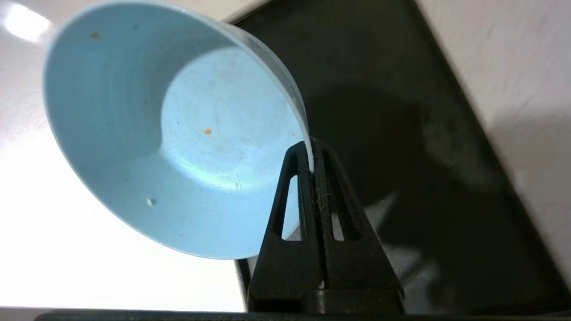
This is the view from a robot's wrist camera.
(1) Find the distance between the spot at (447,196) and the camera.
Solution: 9.2 inches
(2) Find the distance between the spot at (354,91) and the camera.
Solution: 11.0 inches
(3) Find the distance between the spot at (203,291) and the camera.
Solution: 11.9 inches
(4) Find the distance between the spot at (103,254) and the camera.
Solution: 14.3 inches
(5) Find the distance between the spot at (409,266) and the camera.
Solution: 9.3 inches
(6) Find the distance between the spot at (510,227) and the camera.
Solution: 8.5 inches
